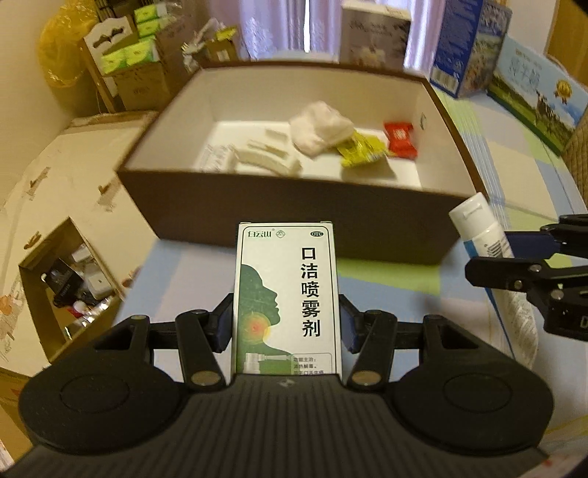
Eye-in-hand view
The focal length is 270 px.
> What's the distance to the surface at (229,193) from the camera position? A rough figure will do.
I'd say 8 inches.
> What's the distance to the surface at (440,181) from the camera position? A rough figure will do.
I'd say 11 inches.
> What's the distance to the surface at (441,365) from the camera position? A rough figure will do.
I'd say 2 inches.
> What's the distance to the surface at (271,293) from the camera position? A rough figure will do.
I'd say 5 inches.
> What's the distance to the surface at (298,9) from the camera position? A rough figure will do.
I'd say 42 inches.
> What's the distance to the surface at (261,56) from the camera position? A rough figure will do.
I'd say 54 inches.
